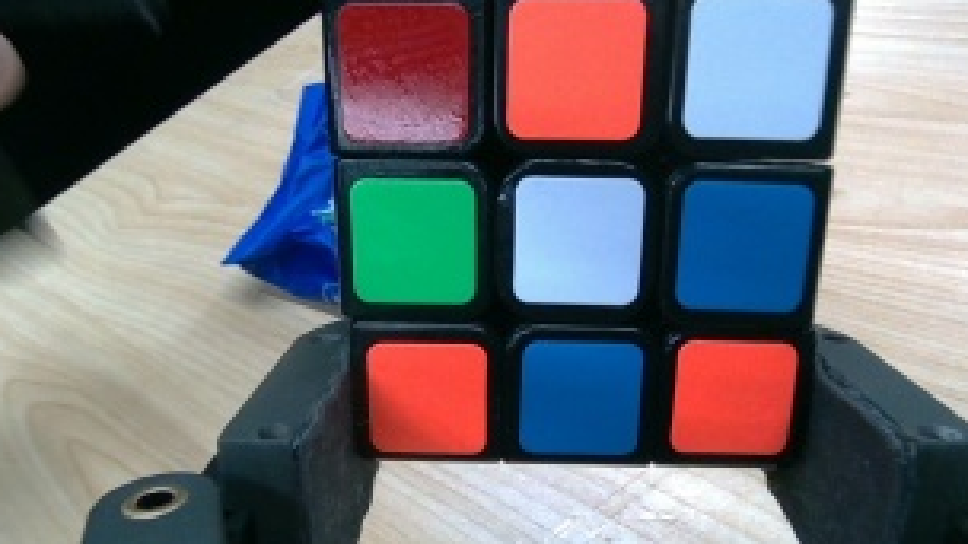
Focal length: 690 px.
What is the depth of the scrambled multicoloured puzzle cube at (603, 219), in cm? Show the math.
Actual size ≈ 5.6 cm
Opposite edges: (339, 219), (823, 219)
Size in the image = 823 - 339 = 484 px
Depth = focal length × actual size / size in the image = 690 × 5.6 / 484 = 8.0 cm
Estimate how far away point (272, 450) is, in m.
0.07
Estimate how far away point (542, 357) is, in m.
0.08
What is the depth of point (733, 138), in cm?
7.8
